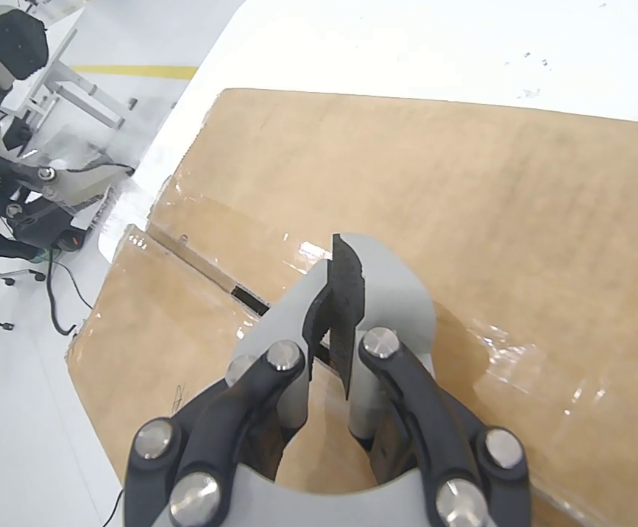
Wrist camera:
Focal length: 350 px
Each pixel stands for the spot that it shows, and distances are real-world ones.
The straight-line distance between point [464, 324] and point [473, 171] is 5.9 centimetres.
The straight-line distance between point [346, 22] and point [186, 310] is 48.7 centimetres.
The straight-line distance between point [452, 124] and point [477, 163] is 2.5 centimetres.
